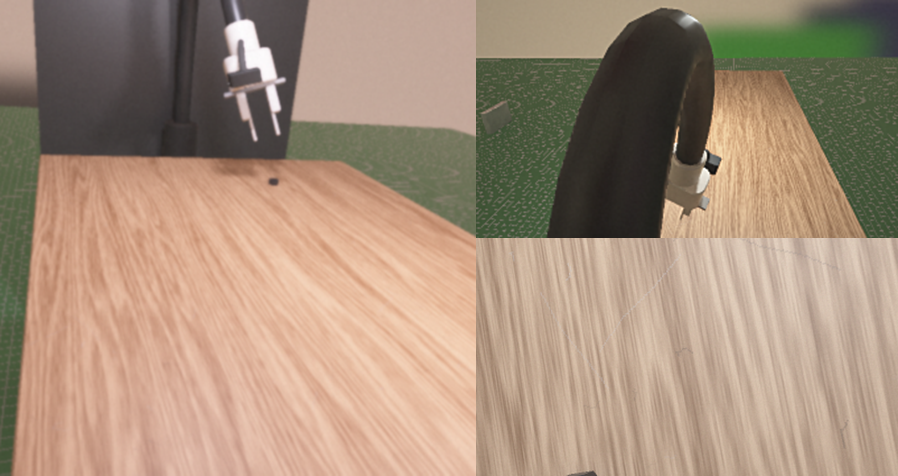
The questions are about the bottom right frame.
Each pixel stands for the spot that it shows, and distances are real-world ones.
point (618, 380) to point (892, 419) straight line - 10.4 cm.
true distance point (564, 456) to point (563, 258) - 8.6 cm.
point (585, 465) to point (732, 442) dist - 6.4 cm.
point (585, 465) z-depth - 19.4 cm.
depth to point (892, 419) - 17.1 cm.
